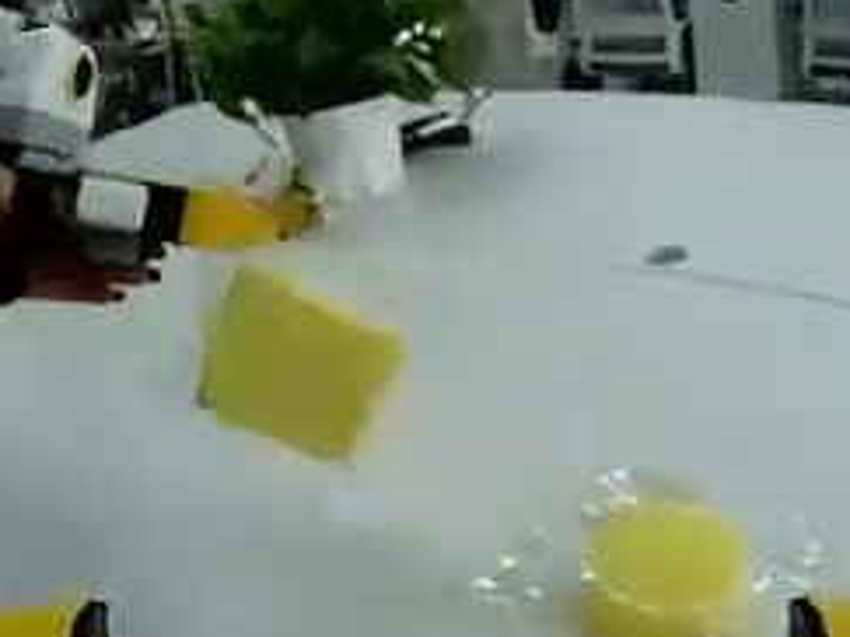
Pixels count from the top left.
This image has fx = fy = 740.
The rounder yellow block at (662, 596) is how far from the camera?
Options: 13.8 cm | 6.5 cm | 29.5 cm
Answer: 29.5 cm
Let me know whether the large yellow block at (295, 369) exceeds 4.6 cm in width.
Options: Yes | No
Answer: Yes
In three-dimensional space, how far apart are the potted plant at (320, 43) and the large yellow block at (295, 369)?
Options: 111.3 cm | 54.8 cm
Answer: 54.8 cm
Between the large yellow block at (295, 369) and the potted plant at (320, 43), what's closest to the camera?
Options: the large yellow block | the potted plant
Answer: the large yellow block
